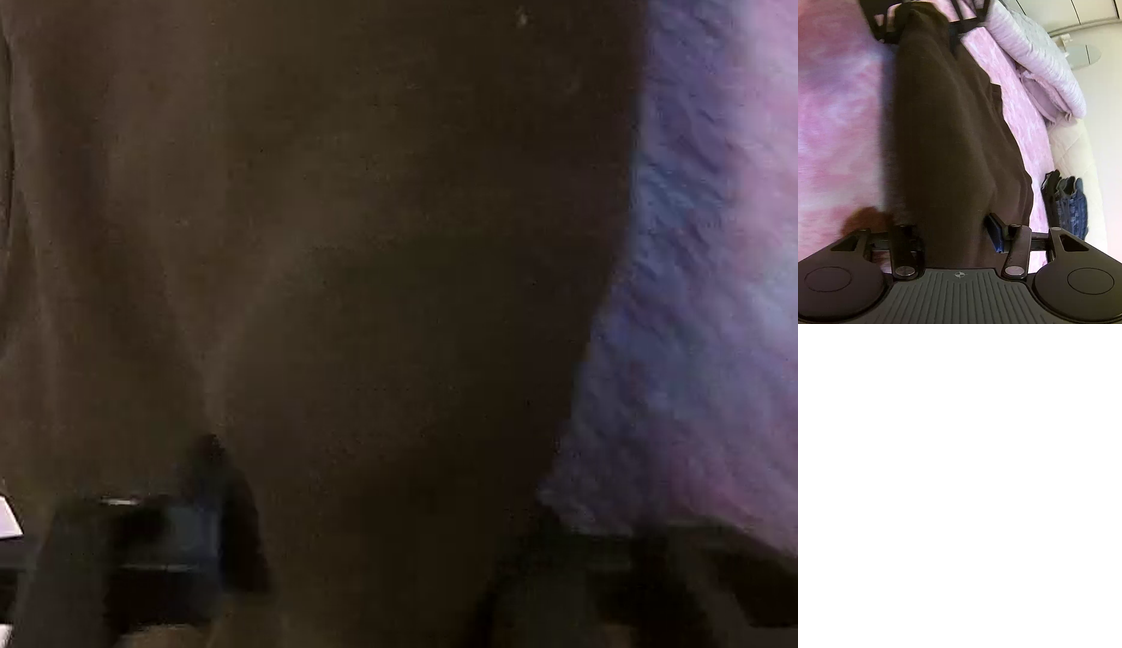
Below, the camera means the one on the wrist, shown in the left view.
Q: Compare the surface at (527, 566) with the surface at (668, 452): which one is closer to the camera?
A: the surface at (527, 566)
Q: Out of the surface at (681, 113) and the surface at (437, 302), which is closer in?
A: the surface at (437, 302)
Q: What depth does the camera see the surface at (599, 462) at, in mm?
A: 146 millimeters
